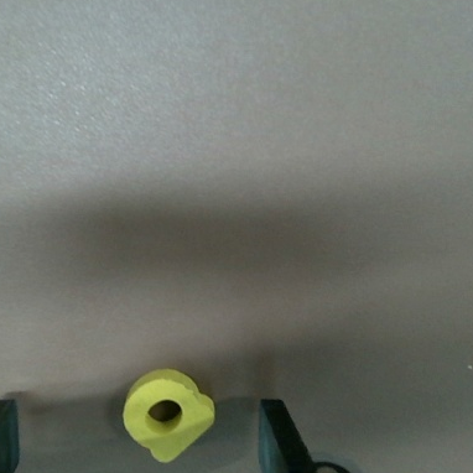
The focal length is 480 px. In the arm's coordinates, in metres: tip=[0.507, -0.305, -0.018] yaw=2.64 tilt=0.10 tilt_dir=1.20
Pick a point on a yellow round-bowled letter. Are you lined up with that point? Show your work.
Yellow round-bowled letter: at (165, 412)
Going straight down, the gripper lands at: (138, 415)
Gap right in the picture ≈ 0.009 m
Gap up in the picture ≈ 0.008 m
Picture right, in the arm's axes = (cos(yaw), sin(yaw)) = (cos(2.64), sin(2.64)) = (-0.877, 0.481)
Picture up, in the arm's axes = (-sin(yaw), cos(yaw)) = (-0.481, -0.877)
Move = gap right * picture right + gap up * picture up = 0.009 * (-0.877, 0.481) + 0.008 * (-0.481, -0.877) = (-0.012, -0.003) m
New position = tip + move = (0.507, -0.305) + (-0.012, -0.003) = (0.495, -0.308) m
Distance to move = sqrt((-0.012)^2 + (-0.003)^2) = 0.012 m
Lined up (within 0.02 m)? 0.012 < 0.02, so yes
